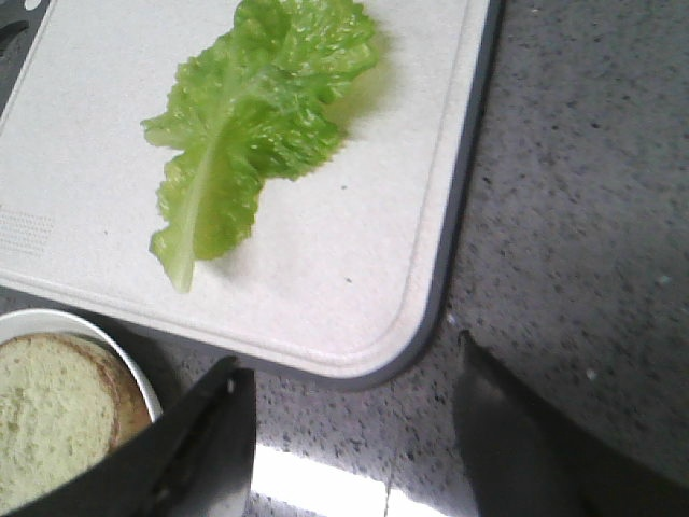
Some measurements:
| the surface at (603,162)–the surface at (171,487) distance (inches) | 8.3 |
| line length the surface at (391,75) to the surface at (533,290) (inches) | 4.8 |
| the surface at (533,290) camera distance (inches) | 8.4 |
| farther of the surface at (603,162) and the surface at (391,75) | surface at (391,75) |
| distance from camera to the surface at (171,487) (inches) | 2.7 |
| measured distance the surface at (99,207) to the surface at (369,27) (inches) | 7.0 |
